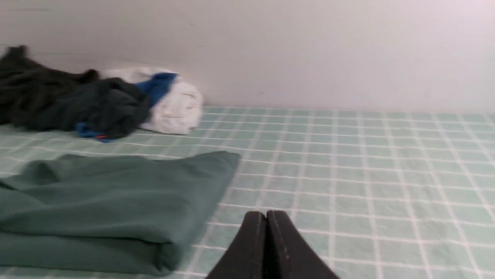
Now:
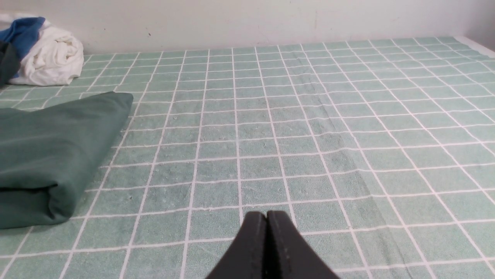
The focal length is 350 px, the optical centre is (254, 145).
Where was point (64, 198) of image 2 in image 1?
[173, 255]
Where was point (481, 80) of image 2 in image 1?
out of view
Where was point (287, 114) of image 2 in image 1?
[387, 191]
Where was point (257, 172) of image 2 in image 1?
[350, 254]
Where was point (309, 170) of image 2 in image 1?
[407, 262]
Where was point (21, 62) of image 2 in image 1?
[152, 110]
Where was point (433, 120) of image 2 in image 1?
out of view
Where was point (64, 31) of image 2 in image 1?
[191, 85]
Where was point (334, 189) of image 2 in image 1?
out of view
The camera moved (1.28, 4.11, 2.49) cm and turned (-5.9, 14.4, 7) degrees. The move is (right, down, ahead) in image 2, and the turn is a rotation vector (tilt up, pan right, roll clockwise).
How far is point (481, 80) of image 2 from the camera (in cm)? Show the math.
Match in image 1: out of view, so can't triangulate
Depth by eye ≈ 57.7 cm
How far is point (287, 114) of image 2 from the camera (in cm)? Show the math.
Match in image 1: (387, 191)
Lens distortion: small
Corrected for the turn = (387, 191) rotated by (5.9, -14.4, -7) degrees = (295, 143)
Disparity in y = 143 - 114 = 29 px
Pixels from centre = 143 - 145 = -2 px
Depth = (focal length · move down - pixels from centre · move ahead) / disparity = (350 · 4.11 - (-2) · 2.49) / 29 = (1438.5 - (-4.98)) / 29 = 1443.48 / 29 = 49.8 cm
